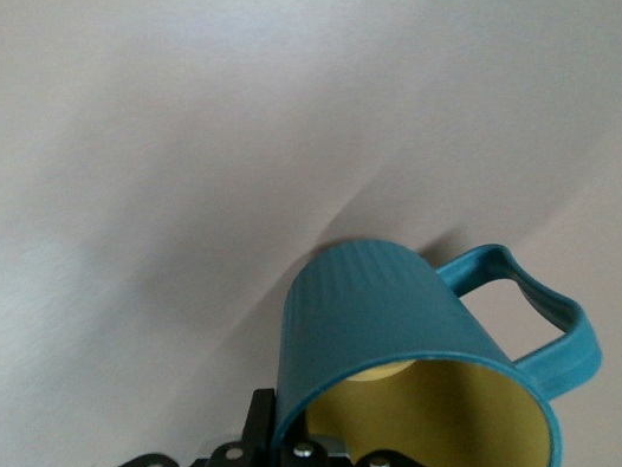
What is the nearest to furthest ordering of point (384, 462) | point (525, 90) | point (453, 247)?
1. point (384, 462)
2. point (525, 90)
3. point (453, 247)

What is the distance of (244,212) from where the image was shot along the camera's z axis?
0.716 feet

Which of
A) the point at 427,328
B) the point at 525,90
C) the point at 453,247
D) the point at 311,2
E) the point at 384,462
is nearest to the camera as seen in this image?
the point at 384,462

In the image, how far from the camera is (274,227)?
0.223 meters

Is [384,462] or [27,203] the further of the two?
[27,203]

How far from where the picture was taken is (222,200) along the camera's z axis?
0.215 meters

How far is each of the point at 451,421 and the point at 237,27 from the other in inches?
7.38

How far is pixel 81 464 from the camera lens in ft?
0.849

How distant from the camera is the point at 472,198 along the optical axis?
229mm

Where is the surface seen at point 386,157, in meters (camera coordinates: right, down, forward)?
(0.035, -0.036, 0.217)

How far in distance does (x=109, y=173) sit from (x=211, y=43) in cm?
7.3

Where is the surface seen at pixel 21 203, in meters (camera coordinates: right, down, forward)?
(-0.130, -0.013, 0.205)

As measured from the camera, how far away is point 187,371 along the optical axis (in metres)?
0.245

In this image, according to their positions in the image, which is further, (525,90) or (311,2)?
(525,90)

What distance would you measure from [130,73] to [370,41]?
4.04 inches

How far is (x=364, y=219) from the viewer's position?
22.7cm

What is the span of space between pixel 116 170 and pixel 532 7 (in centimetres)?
19.7

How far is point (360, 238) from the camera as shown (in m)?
0.229

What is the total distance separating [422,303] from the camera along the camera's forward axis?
0.148 meters

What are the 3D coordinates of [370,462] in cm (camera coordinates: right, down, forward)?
(1.4, 5.5, 10.8)

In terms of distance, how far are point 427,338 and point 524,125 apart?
5.62 inches

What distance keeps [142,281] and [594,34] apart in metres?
0.241

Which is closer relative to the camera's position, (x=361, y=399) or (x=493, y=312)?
(x=361, y=399)
